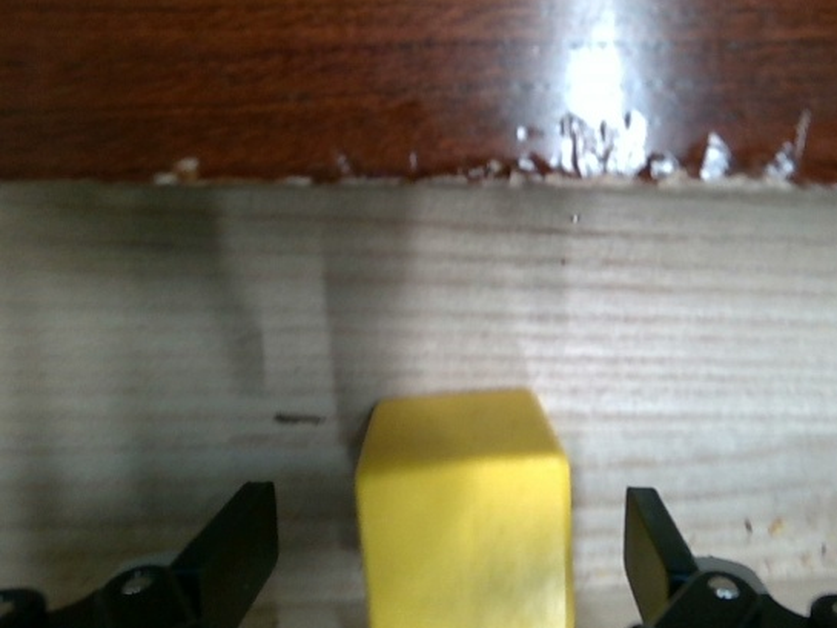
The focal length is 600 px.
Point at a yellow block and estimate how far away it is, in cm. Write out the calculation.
Position in the image: (463, 481)
Edges: (360, 529), (570, 514)
Size in pixels = sqrt((570 - 360)**2 + (529 - 514)**2) = 211 px
Actual size ~ 4.9 cm
Depth = focal length * actual size / size in pixels = 600 * 4.9 / 211 = 13.9 cm
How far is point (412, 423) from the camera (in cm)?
16.2
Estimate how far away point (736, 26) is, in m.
0.090
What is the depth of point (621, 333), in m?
0.186
